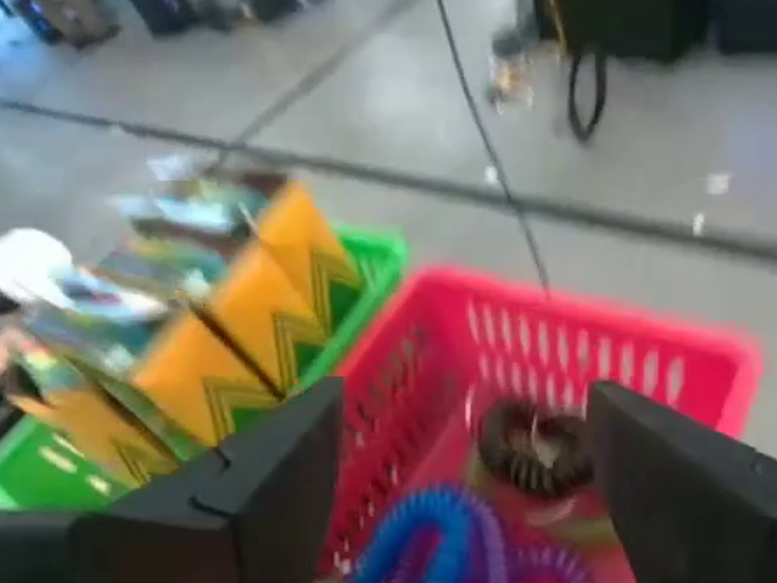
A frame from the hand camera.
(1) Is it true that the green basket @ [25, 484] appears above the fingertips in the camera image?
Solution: No.
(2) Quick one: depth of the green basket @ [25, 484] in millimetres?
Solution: 216 millimetres.
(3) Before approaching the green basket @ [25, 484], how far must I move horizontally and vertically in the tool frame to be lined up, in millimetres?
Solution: Left 164 millimetres, down 85 millimetres.
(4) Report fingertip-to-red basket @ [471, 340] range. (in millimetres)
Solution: 101 millimetres.
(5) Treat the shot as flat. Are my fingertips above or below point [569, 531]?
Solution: Above.
